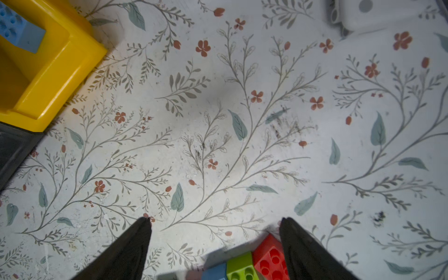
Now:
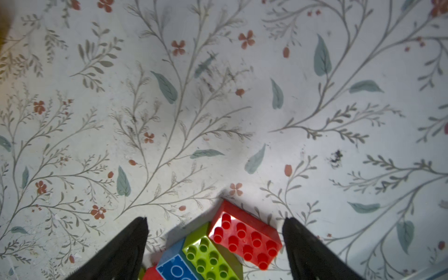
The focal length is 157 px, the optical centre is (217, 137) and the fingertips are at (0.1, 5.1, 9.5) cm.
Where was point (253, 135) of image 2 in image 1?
[307, 182]
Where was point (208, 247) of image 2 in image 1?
[253, 276]
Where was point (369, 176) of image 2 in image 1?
[407, 241]
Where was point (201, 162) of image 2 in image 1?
[255, 195]
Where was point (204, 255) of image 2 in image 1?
out of view
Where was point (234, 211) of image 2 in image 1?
[280, 247]
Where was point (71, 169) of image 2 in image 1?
[133, 176]
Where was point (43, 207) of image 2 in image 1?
[95, 205]
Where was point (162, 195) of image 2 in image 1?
[212, 217]
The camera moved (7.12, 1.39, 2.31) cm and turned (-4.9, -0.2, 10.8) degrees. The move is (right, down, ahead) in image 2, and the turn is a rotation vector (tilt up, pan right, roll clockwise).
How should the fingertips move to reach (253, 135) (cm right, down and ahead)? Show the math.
Match in image 1: (307, 182)
Lens distortion: small
With the camera's turn undone = (307, 182) rotated by (4.9, 0.2, -10.8) degrees = (312, 151)
Parallax in x = 312 - 253 = 59 px
Pixels from centre = 312 - 217 = 95 px
Depth = (focal length * move right - pixels from centre * move ahead) / parallax = (157 * 7.12 - 95 * 2.31) / 59 = (1117.84 - 219.45) / 59 = 898.39 / 59 = 15.2 cm
Right of the camera = (x - centre x) * depth / focal length = (253 - 217) * 15.2 / 157 = 3.5 cm
Down from the camera = (y - centre y) * depth / focal length = (135 - 137) * 15.2 / 157 = -0.2 cm
From the fingertips = (right, down, depth) - fingertips = (3.5, -0.2, 15.2) - (0.1, 5.1, 9.5) = (3.4, -5.3, 5.7) cm
Would the fingertips close on that exact spot? no
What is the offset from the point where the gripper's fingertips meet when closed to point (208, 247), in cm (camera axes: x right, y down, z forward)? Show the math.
Match in image 1: (253, 276)
Lens distortion: small
With the camera's turn undone = (253, 276) rotated by (4.9, 0.2, -10.8) degrees = (274, 245)
Parallax in x = 274 - 208 = 66 px
Pixels from centre = 274 - 217 = 57 px
Depth = (focal length * move right - pixels from centre * move ahead) / parallax = (157 * 7.12 - 57 * 2.31) / 66 = (1117.84 - 131.67) / 66 = 986.17 / 66 = 14.9 cm
Right of the camera ~ -0.9 cm
Down from the camera ~ 9.7 cm
From the fingertips = (right, down, depth) - fingertips = (-0.9, 9.7, 14.9) - (0.1, 5.1, 9.5) = (-1.0, 4.6, 5.4) cm
Would the fingertips close on that exact spot? no
